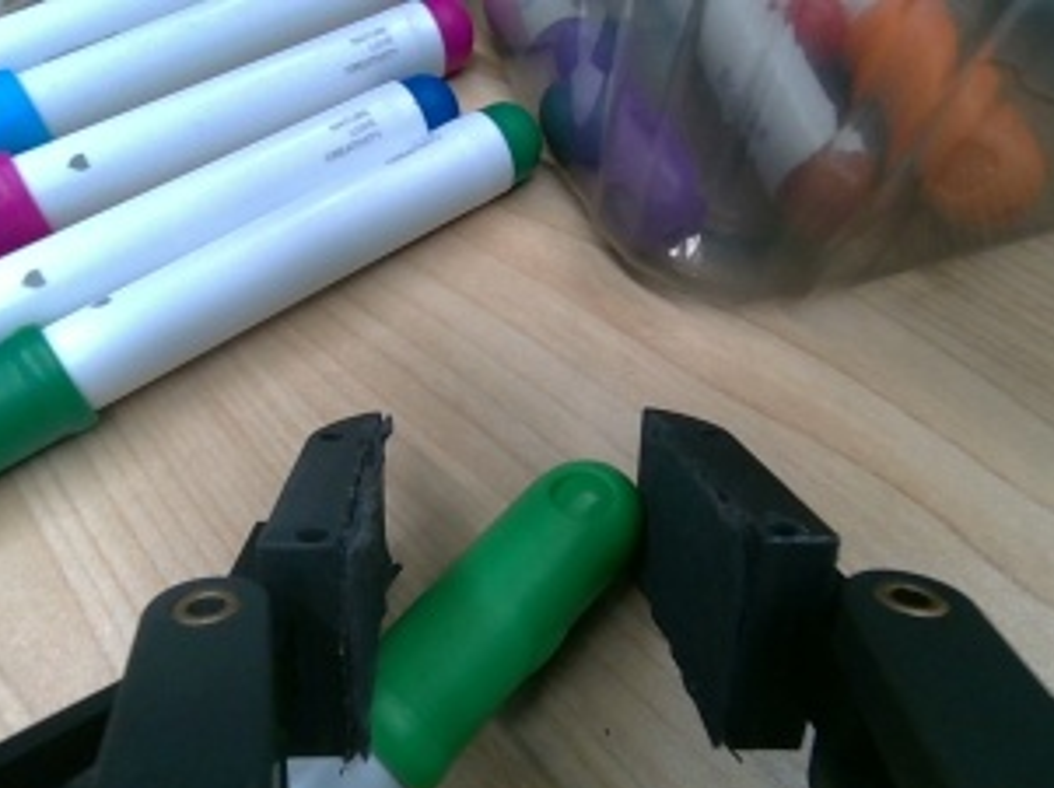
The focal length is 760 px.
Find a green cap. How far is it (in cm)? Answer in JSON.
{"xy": [498, 593], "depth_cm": 9.4}
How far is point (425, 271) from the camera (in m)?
0.134
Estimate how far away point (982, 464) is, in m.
0.116
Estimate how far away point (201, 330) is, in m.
0.117
